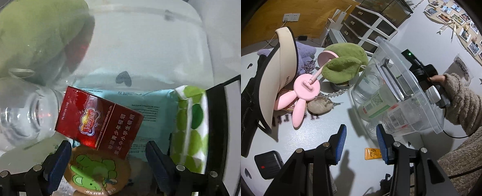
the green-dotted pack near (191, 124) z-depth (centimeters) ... 10.7
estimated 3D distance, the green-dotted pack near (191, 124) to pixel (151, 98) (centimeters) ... 6.1
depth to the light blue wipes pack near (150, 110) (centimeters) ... 15.3
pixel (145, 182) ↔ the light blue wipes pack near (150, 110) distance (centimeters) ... 11.4
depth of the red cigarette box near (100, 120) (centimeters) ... 11.3
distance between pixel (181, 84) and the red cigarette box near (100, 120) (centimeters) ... 16.8
